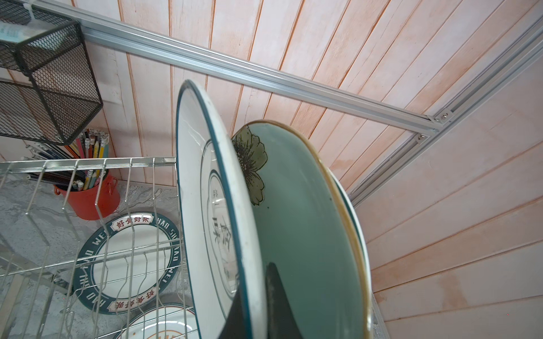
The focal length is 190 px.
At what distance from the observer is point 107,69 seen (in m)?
0.364

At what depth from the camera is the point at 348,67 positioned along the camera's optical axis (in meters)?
0.392

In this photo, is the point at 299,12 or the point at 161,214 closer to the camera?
the point at 299,12

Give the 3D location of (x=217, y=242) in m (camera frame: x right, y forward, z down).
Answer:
(-0.036, 0.164, 0.062)

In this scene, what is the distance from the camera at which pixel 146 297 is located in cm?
39.6

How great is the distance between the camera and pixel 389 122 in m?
0.447

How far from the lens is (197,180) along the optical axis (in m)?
0.188

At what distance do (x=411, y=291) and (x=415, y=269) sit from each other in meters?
0.055

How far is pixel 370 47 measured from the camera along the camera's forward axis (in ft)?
1.205

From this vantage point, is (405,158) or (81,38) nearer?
(81,38)

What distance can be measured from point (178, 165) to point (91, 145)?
30.3 centimetres

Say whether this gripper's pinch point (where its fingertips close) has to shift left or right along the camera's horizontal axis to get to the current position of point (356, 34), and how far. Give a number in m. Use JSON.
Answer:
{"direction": "right", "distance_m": 0.184}

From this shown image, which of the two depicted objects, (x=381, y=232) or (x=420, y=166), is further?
(x=381, y=232)

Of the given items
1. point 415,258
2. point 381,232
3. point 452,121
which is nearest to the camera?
point 452,121

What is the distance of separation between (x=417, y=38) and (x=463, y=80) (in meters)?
0.169

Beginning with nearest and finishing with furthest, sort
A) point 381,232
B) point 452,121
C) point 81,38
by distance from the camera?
point 81,38, point 452,121, point 381,232

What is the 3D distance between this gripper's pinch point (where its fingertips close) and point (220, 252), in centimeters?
7.3

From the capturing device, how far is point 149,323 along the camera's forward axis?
1.219 ft

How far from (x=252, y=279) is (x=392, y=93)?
52.6 centimetres

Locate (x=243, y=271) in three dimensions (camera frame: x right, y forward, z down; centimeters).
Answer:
(-0.4, 5.6, 2.9)

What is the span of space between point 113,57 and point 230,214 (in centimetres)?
44.1

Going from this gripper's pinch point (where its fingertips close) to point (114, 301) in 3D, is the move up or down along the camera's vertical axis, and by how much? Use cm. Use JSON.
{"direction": "down", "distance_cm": 19.9}

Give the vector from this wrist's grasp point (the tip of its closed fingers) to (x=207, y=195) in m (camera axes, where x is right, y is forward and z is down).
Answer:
(-0.046, 0.080, -0.025)

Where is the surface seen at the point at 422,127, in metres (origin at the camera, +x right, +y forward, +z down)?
(0.402, 0.463, -0.089)

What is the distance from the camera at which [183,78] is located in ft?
1.272

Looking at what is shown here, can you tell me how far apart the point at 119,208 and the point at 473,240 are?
827 millimetres

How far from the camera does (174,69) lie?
0.375 metres
